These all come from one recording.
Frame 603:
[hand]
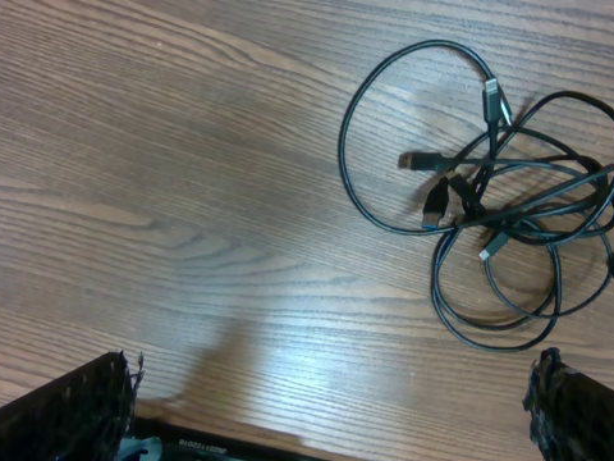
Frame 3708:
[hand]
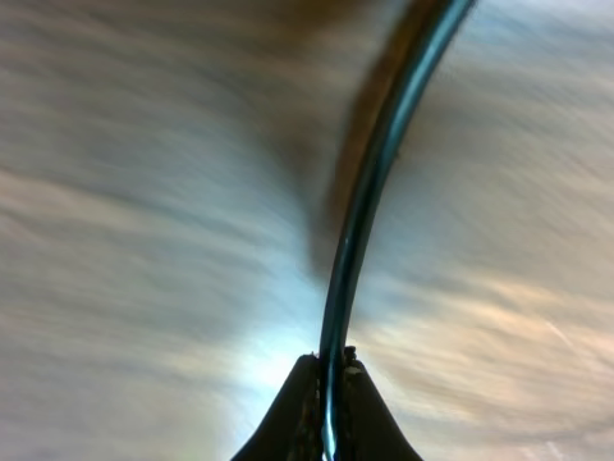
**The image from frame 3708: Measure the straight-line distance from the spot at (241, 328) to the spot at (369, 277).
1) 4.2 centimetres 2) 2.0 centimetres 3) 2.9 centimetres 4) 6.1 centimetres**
1

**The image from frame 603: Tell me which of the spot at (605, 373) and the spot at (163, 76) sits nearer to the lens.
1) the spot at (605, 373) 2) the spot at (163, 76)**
2

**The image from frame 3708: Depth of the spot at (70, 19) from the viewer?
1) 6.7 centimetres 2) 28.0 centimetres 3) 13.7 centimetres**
1

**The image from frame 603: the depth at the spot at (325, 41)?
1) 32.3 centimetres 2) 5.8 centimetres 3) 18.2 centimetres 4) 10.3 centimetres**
1

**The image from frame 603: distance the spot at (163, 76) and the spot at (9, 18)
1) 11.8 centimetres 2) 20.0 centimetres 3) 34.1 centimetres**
1

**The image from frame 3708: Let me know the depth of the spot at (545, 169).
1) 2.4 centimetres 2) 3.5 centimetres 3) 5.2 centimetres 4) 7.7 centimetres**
4

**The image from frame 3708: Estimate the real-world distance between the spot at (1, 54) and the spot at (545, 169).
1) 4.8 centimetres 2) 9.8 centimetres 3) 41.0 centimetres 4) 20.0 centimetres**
2

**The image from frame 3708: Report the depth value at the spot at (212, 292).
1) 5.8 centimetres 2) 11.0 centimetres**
2

